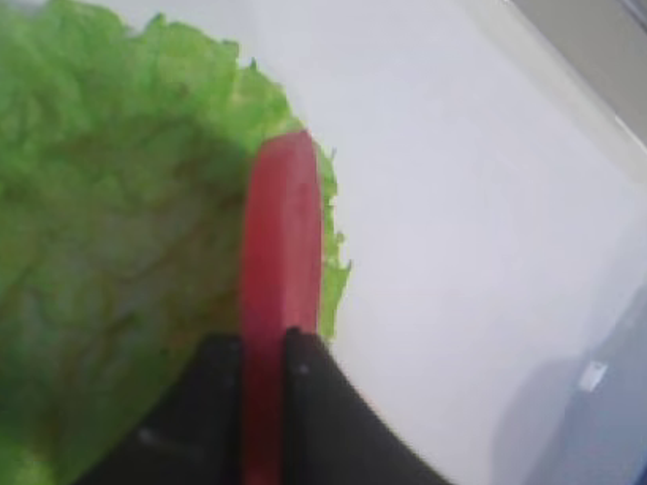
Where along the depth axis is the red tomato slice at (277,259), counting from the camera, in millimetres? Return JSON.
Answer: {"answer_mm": 121}
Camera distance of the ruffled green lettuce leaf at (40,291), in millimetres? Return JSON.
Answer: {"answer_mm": 163}
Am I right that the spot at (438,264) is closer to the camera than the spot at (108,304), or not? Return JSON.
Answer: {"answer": false}
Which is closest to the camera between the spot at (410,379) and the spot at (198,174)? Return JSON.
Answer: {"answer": "spot at (198,174)"}
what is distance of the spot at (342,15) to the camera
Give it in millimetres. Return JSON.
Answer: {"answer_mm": 210}
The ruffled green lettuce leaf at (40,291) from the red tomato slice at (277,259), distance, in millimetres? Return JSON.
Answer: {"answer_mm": 68}
